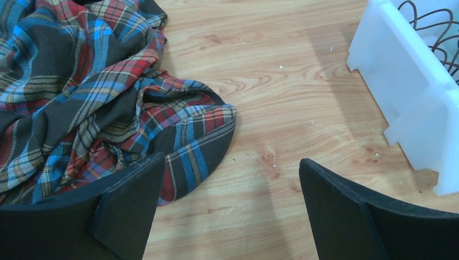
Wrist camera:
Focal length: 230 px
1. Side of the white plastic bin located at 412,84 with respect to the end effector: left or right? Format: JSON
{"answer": "right"}
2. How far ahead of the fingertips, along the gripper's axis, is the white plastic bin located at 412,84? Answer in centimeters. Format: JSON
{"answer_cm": 6.1}
